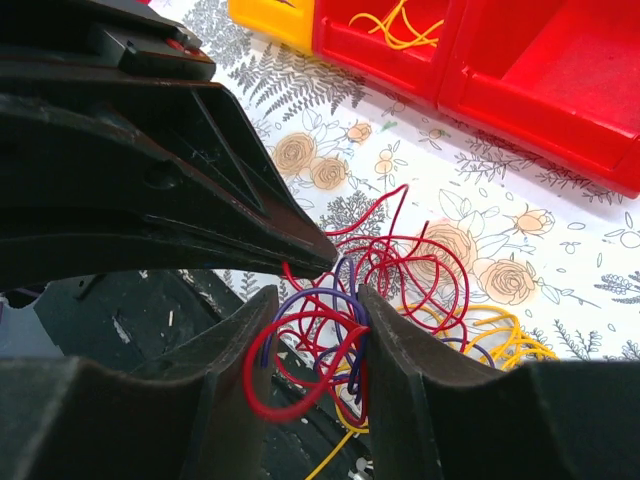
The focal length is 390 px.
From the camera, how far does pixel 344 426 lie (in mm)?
237

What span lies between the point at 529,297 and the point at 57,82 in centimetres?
22.6

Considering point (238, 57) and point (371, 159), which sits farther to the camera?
point (238, 57)

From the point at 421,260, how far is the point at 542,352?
83 millimetres

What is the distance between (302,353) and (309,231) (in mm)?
134

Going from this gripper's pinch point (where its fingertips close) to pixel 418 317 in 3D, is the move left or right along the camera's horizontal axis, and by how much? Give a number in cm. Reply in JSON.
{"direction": "right", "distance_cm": 6.0}

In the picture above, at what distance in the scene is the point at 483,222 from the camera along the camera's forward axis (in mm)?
240

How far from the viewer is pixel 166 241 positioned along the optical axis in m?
0.115

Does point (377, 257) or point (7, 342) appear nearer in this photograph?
point (377, 257)

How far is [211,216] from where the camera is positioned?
0.381 feet

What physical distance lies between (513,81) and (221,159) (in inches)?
8.80

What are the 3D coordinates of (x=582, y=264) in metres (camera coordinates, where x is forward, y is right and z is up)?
(0.211, 0.142, -0.011)

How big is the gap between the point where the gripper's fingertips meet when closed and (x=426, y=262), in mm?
118

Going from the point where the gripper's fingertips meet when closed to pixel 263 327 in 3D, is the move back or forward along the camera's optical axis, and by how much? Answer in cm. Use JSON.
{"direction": "back", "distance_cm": 3.7}

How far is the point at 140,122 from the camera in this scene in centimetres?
11.3

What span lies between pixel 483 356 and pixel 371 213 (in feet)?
0.377

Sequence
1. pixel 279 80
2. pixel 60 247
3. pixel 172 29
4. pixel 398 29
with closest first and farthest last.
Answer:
pixel 60 247
pixel 172 29
pixel 398 29
pixel 279 80

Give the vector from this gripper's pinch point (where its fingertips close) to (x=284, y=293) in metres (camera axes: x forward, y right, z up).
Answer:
(0.130, -0.024, -0.016)

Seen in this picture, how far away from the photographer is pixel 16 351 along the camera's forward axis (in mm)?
377

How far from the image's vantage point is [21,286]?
0.318 feet

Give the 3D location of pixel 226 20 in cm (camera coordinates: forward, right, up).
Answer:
(42.7, -10.3, 24.5)

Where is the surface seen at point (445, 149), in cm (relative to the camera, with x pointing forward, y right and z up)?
(26.8, 8.5, 6.5)

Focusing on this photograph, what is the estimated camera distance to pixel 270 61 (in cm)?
37.3

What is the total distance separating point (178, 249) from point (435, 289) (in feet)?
0.545

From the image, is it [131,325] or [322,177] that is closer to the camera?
[322,177]

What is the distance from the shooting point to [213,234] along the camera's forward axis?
12.3 centimetres

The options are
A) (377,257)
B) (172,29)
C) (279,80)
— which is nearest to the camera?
(172,29)
